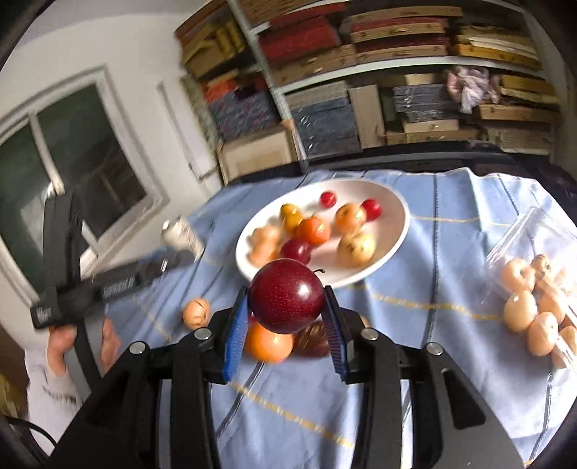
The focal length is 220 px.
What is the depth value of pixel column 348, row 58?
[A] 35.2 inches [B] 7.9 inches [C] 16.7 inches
A
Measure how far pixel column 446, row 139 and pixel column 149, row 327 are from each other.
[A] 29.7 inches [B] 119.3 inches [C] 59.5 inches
C
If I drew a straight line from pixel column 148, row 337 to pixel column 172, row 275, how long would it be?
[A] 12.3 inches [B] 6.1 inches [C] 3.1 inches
B
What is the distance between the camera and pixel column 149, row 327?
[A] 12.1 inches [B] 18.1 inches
A
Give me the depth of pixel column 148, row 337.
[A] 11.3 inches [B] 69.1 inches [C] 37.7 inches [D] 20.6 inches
A
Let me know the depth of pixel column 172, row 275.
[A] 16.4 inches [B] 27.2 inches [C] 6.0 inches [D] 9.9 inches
A
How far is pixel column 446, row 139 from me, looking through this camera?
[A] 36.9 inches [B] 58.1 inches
A
